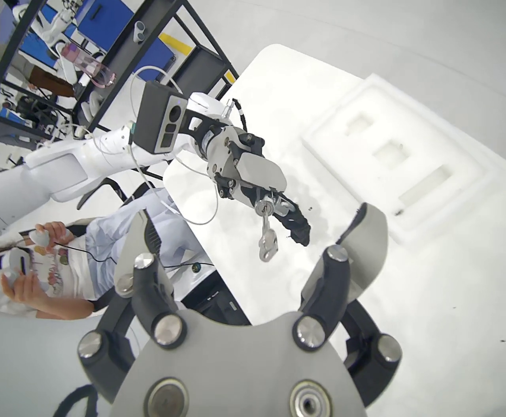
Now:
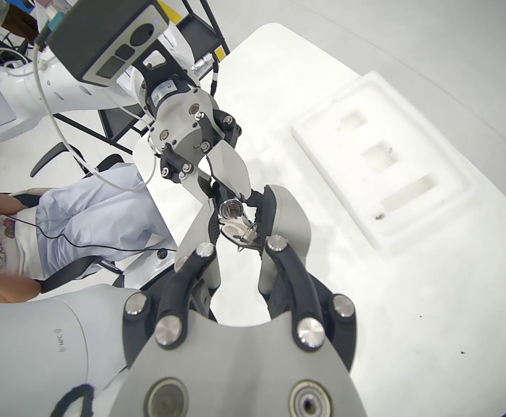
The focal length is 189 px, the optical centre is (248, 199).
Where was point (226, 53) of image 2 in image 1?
[235, 77]
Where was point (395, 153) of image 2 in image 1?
[406, 148]
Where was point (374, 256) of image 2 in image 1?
[399, 251]
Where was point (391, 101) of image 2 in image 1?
[395, 99]
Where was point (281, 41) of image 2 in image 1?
[283, 60]
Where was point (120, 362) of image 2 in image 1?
hidden
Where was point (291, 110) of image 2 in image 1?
[300, 122]
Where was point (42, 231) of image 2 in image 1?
[93, 255]
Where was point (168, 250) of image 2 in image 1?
[201, 264]
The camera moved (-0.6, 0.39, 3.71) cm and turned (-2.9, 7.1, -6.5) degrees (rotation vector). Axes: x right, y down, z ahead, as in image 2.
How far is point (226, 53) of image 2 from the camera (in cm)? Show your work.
In image 1: (235, 77)
Lens distortion: too large to triangulate
Estimated depth ≈ 89.0 cm
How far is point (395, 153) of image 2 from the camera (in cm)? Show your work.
In image 1: (406, 148)
Lens distortion: too large to triangulate
Estimated depth ≈ 34.3 cm
